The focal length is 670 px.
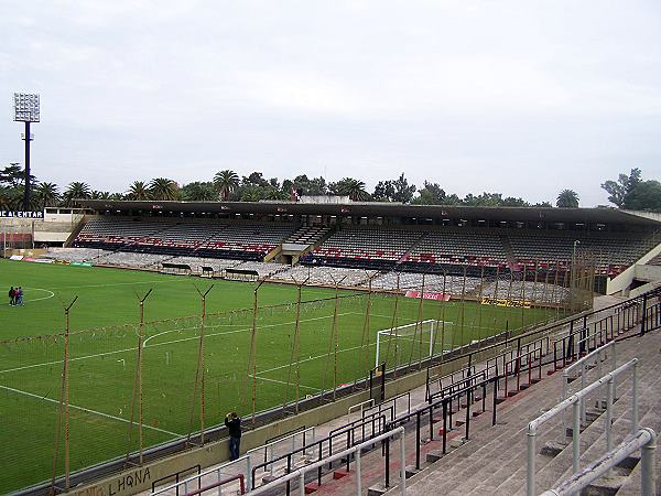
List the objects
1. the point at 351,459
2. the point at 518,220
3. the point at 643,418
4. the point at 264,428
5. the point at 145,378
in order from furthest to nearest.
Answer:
the point at 518,220 > the point at 145,378 > the point at 264,428 > the point at 351,459 > the point at 643,418

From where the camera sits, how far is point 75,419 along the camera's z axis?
19.8 meters

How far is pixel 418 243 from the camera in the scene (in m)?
72.6

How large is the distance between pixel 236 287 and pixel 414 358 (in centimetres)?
3319

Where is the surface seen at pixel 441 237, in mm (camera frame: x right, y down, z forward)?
(11900, -1125, 72312)

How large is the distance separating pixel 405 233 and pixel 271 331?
138 ft

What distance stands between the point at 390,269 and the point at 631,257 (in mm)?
22260

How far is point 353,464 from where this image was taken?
563 inches

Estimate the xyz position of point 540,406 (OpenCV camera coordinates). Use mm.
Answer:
(4389, 3306, 14070)

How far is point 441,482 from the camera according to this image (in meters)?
9.48

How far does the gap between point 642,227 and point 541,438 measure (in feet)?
189

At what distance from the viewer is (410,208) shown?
68688 mm

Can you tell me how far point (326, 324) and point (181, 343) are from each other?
32.0ft

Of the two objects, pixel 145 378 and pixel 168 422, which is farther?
pixel 145 378

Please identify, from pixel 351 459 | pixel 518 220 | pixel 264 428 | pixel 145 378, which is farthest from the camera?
pixel 518 220

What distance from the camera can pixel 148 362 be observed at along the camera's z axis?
27453 millimetres

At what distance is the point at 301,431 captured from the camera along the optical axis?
17250 millimetres

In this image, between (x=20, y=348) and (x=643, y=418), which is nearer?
(x=643, y=418)

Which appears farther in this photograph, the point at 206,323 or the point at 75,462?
the point at 206,323

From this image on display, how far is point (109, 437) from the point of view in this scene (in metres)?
18.4

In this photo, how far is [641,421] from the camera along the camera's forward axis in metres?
9.41

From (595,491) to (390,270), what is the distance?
2399 inches

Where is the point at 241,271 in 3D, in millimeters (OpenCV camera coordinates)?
(-9170, 2449, 69562)
